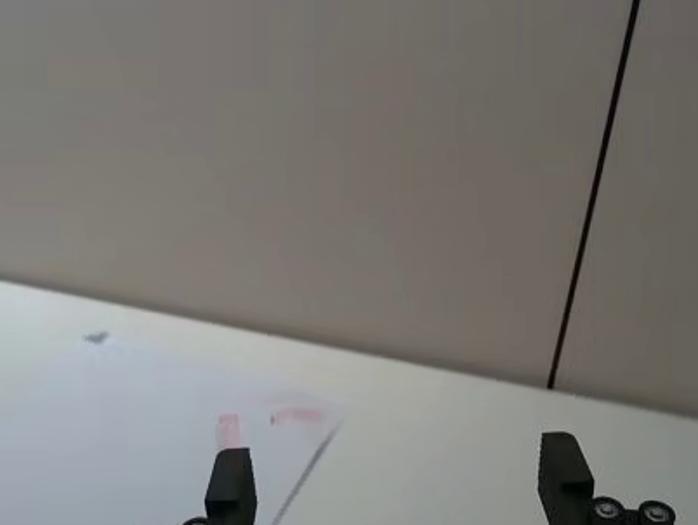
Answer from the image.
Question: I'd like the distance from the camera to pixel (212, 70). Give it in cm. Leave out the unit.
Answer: 46

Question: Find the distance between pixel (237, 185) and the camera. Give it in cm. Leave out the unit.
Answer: 49

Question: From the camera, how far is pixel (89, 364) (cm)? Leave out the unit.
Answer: 48

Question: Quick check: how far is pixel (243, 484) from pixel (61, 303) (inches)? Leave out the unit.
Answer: 17

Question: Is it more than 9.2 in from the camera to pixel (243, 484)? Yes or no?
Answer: no

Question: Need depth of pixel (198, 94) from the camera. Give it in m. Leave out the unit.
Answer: 0.47

